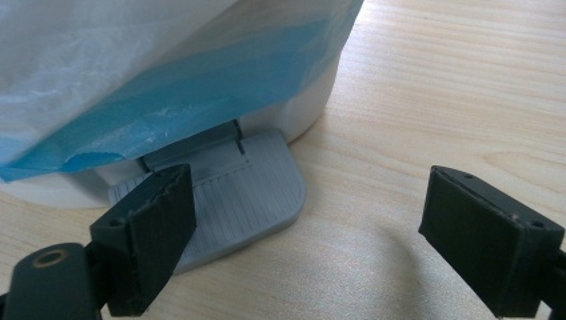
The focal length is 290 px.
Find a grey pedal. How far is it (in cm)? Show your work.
Location: (247, 194)
Endpoints: (207, 149), (246, 244)
Size in the image = √((246 - 207)² + (244 - 149)²) = 103 px
Actual size ≈ 4.2 cm
Depth = focal length · actual size / size in the image = 290 · 4.2 / 103 = 11.8 cm
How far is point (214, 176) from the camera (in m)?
0.109
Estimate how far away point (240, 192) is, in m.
0.113
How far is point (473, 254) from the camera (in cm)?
7.1
